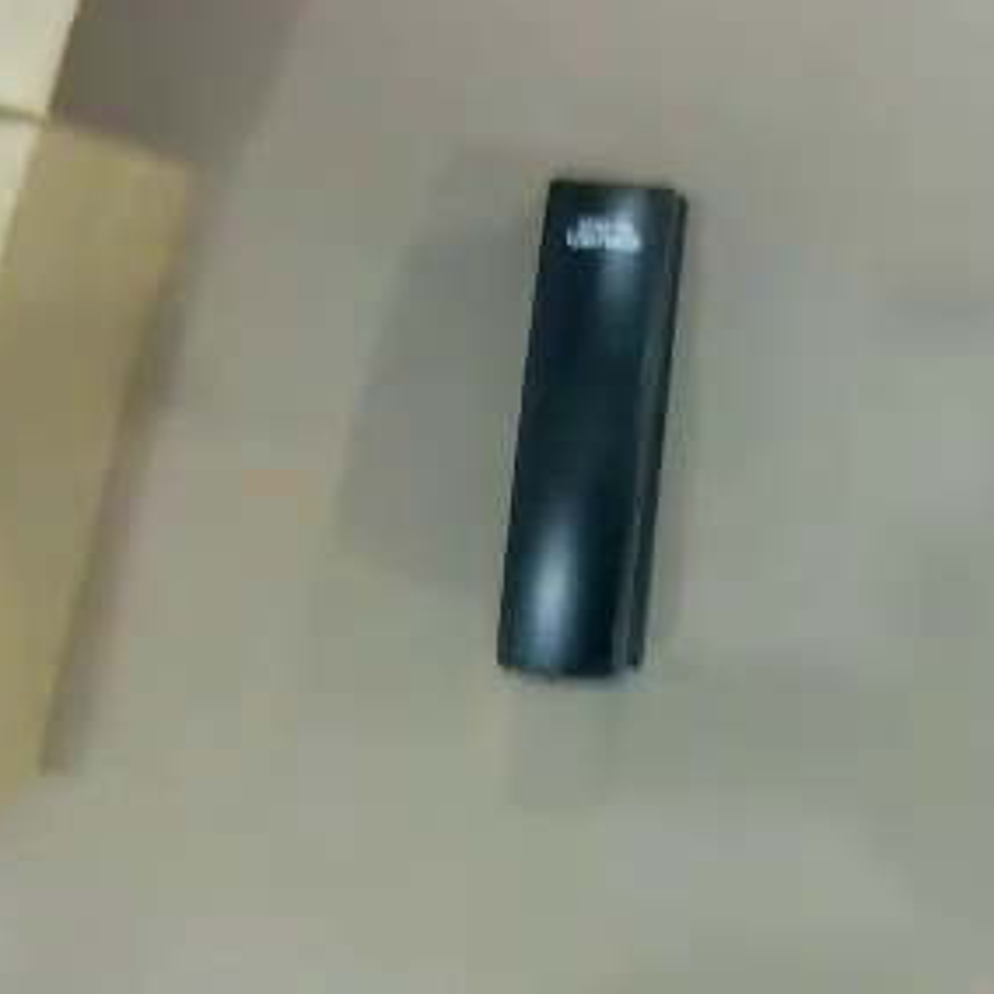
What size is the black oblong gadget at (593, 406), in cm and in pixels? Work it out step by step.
Physical size: about 10.9 cm
Opposite edges: (567, 675), (615, 188)
Size in pixels = sqrt((615 - 567)^2 + (675 - 188)^2) = 489 px
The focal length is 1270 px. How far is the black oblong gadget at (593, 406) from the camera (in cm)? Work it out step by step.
Depth = focal length * physical size / size in pixels = 1270 * 10.9 / 489 = 28.3 cm
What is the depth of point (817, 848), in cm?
33.3
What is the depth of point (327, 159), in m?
0.302
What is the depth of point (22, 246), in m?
0.239
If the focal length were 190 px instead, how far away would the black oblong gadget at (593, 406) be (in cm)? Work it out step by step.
Depth = focal length * physical size / size in pixels = 190 * 10.9 / 489 = 4.2 cm
